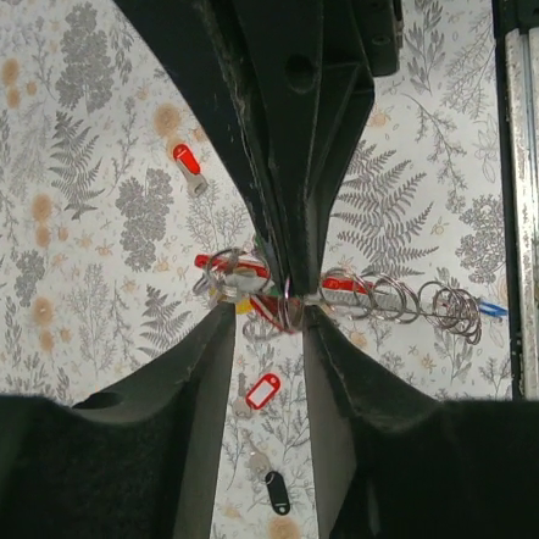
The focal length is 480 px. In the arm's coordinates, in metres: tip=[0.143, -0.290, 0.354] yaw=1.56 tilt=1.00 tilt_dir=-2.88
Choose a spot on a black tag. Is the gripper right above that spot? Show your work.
Black tag: at (277, 489)
Where the gripper would land: (404, 294)
Gap right in the picture ≈ -0.140 m
Gap up in the picture ≈ -0.213 m
Picture right, in the arm's axes = (cos(yaw), sin(yaw)) = (cos(1.56), sin(1.56)) = (0.011, 1.000)
Picture up, in the arm's axes = (-sin(yaw), cos(yaw)) = (-1.000, 0.011)
Move = gap right × picture right + gap up × picture up = -0.140 × (0.011, 1.000) + (-0.213) × (-1.000, 0.011) = (0.211, -0.142) m
Goal = tip + move = (0.143, -0.290) + (0.211, -0.142) = (0.354, -0.432) m
Length of the move = √(0.211² + (-0.142)²) = 0.254 m
Lined up (within 0.02 m)? 0.254 ≥ 0.02, so no
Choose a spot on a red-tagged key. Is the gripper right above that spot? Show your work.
Red-tagged key: at (264, 392)
Where the gripper would land: (404, 294)
Gap right in the picture ≈ -0.154 m
Gap up in the picture ≈ -0.108 m
Picture right, in the arm's axes = (cos(yaw), sin(yaw)) = (cos(1.56), sin(1.56)) = (0.011, 1.000)
Picture up, in the arm's axes = (-sin(yaw), cos(yaw)) = (-1.000, 0.011)
Move = gap right × picture right + gap up × picture up = -0.154 × (0.011, 1.000) + (-0.108) × (-1.000, 0.011) = (0.106, -0.155) m
Goal = tip + move = (0.143, -0.290) + (0.106, -0.155) = (0.249, -0.445) m
Length of the move = √(0.106² + (-0.155)²) = 0.188 m
Lined up (within 0.02 m)? 0.188 ≥ 0.02, so no
